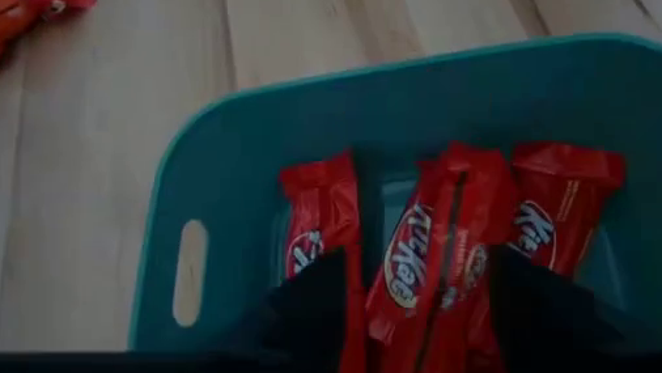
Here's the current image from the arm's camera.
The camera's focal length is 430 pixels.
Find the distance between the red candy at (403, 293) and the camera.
13.9 cm

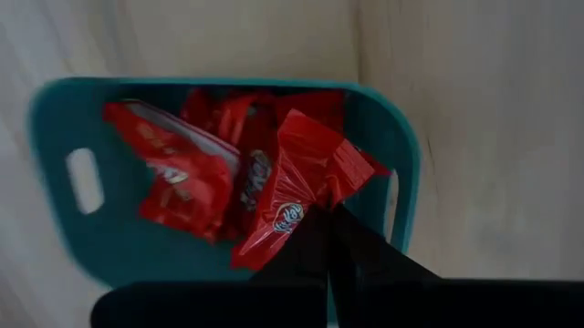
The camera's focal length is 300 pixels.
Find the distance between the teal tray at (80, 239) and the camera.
14.4 cm

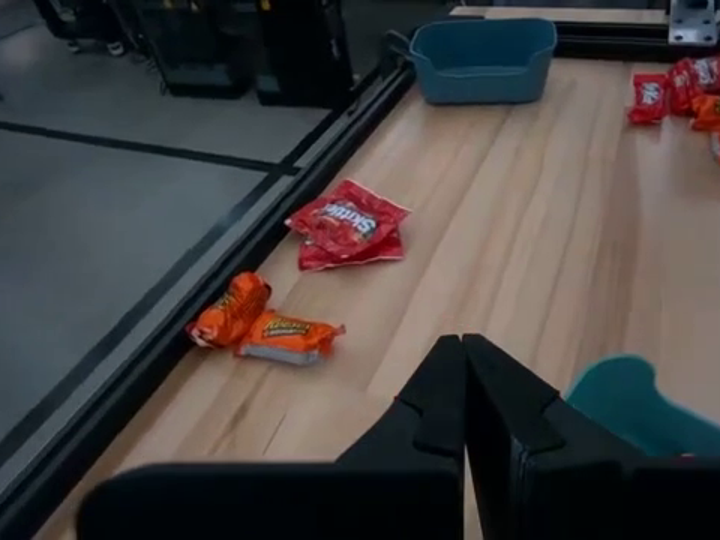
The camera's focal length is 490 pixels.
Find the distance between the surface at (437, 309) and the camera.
33.5 cm

